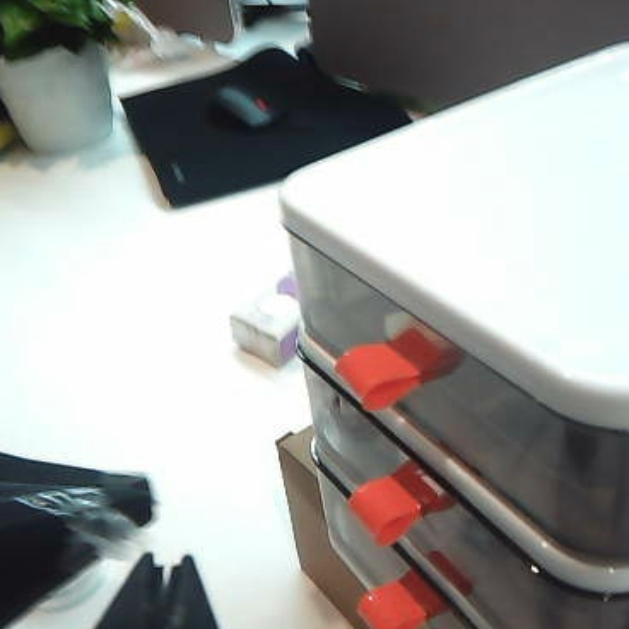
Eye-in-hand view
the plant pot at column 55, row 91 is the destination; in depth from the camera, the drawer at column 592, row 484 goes farther
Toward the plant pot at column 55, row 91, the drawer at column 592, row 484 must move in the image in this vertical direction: up.
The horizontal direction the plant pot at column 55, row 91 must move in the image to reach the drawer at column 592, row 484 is right.
